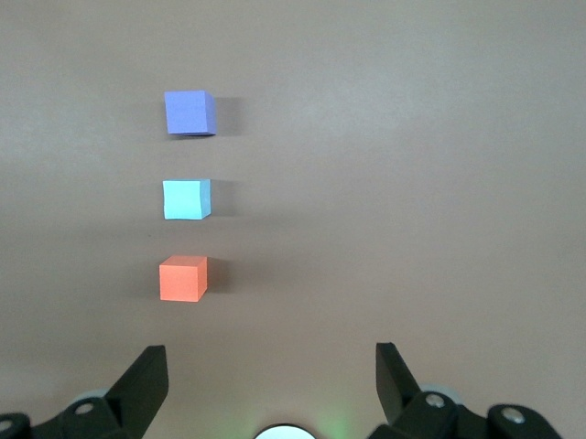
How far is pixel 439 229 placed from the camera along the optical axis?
2.019 ft

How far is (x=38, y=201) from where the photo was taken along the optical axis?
614 mm

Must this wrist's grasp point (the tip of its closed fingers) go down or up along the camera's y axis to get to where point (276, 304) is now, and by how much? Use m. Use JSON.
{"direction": "down", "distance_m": 0.092}

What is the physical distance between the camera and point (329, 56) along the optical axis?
564 millimetres

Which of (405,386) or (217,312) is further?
(217,312)

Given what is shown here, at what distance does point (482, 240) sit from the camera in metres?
0.62

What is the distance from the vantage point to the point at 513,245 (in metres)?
0.62

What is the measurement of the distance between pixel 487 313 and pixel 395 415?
624 millimetres

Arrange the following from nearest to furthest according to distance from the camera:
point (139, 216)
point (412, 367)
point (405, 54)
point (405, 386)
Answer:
point (405, 386), point (405, 54), point (139, 216), point (412, 367)

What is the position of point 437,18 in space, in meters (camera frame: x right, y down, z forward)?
(0.223, -0.318, 0.551)

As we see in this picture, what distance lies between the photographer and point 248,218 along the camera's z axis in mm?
616

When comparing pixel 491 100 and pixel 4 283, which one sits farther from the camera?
pixel 4 283

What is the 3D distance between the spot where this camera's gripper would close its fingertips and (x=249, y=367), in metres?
0.56

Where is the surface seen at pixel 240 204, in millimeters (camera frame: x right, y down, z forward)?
(-94, -29, 612)

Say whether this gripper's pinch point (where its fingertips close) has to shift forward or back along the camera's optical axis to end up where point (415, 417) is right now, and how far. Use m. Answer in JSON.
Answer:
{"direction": "back", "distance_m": 0.065}

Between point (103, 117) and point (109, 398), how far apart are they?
23.13 inches

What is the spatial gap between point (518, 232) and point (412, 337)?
265 mm

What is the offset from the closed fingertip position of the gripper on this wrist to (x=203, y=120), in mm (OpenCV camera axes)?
(-125, -209, 361)

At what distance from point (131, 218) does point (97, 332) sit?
0.23m

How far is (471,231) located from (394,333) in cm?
22.9

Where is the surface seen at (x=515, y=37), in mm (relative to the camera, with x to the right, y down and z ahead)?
(347, -291, 554)

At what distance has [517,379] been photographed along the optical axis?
0.67m

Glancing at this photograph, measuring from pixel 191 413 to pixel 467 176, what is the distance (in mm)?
678

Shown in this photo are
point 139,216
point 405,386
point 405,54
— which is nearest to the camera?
point 405,386

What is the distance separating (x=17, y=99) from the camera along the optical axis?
582mm

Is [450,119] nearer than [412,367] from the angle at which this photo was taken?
Yes

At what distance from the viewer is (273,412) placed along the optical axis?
0.69 metres
